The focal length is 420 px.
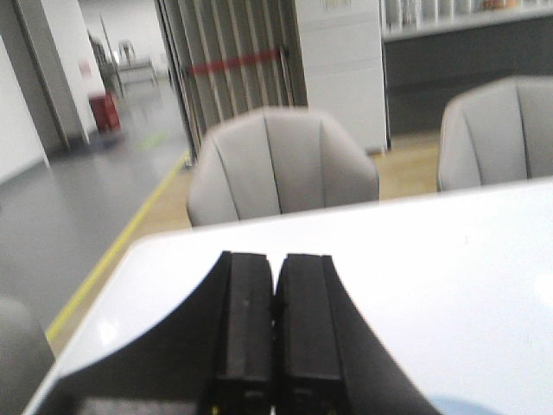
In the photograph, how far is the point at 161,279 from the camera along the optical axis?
0.743 metres

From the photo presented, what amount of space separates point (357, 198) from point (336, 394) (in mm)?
1021

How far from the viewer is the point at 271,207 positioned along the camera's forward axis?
115.9cm

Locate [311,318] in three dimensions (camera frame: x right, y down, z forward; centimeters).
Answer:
(0.7, 2.6, 8.6)

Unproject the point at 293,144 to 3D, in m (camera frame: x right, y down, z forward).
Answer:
(0.043, -0.116, 1.131)

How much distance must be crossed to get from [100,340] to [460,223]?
0.619 meters

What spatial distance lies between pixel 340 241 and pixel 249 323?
0.696 metres

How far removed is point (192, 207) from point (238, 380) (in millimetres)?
972

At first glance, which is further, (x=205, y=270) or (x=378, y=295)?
(x=205, y=270)

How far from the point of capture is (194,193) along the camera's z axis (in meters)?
1.043

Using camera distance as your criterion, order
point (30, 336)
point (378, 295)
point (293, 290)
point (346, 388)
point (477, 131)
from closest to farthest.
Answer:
point (346, 388)
point (293, 290)
point (378, 295)
point (30, 336)
point (477, 131)

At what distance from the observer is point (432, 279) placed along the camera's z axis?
0.626m

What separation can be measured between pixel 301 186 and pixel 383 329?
2.063ft

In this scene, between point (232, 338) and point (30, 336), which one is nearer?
point (232, 338)

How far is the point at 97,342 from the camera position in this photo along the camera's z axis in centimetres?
61.1

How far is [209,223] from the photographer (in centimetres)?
103.8

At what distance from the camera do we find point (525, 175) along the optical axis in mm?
1030

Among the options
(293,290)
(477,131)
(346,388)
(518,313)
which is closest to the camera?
(346,388)

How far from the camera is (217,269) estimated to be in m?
0.105

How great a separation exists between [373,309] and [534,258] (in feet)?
0.852

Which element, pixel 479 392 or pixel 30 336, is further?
pixel 30 336

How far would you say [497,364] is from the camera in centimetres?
46.9

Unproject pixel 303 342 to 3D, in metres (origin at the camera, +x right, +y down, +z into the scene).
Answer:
(0.005, 0.029, 0.079)
